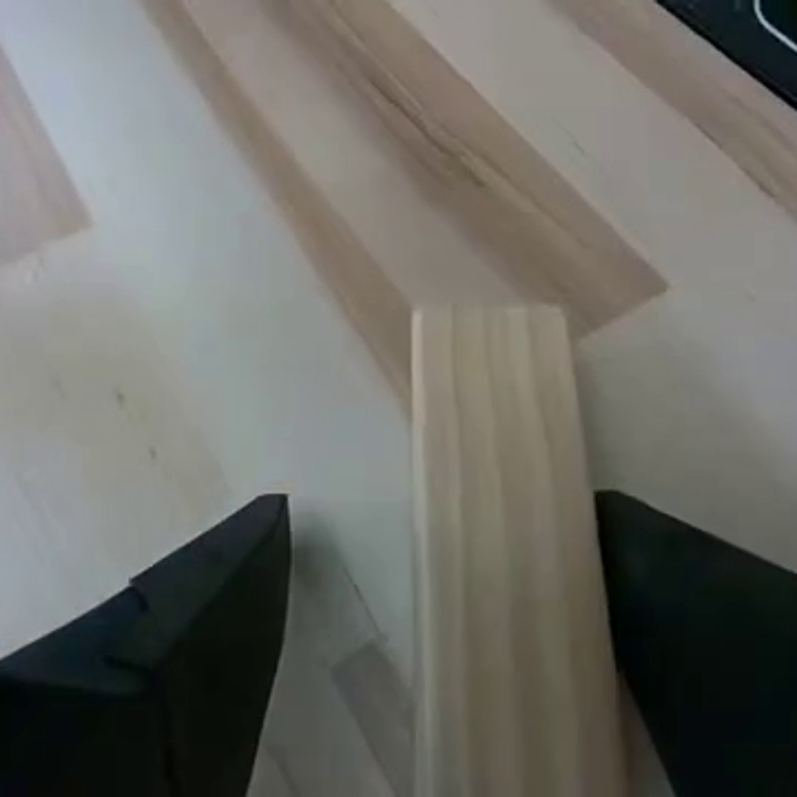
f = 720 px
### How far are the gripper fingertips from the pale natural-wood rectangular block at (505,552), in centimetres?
1.7

